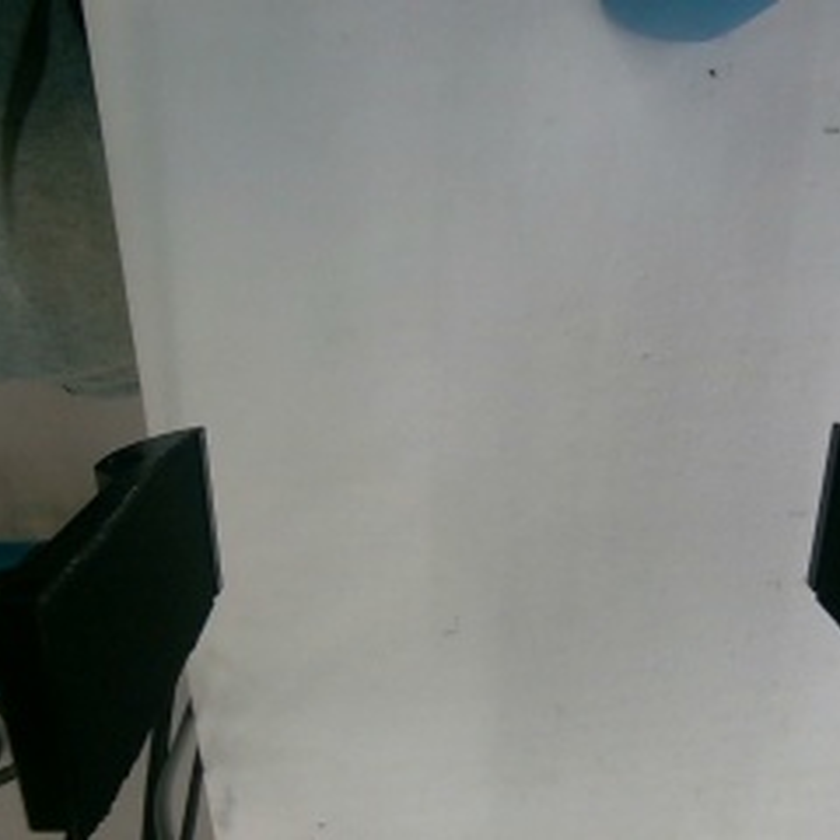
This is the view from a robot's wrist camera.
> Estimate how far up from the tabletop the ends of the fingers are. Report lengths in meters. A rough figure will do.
The tips are 0.14 m up.
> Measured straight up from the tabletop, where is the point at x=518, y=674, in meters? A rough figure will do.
Its height is 0.00 m.
